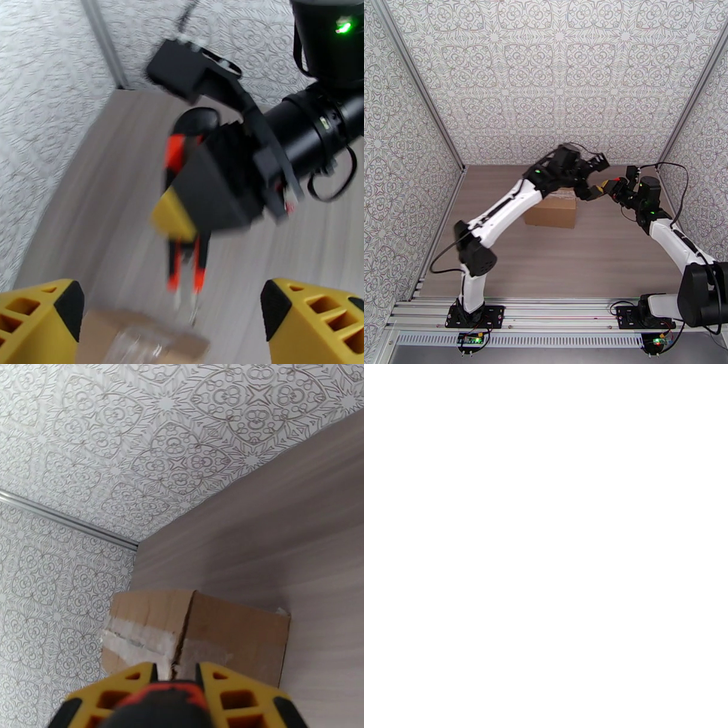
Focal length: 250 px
left or right to line up w/ the box @ (146, 338)? Answer in JSON.

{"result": "left"}

Which horizontal and vertical shift centers the end effector on the red-and-black utility knife @ (175, 151) (cm)? Answer in JSON. Positive means right and up.

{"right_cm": 0.5, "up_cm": 1.4}

Looking down the gripper's axis, how far ahead of the tips is the red-and-black utility knife @ (175, 151) (cm)? Answer in JSON.

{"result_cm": 11.4}

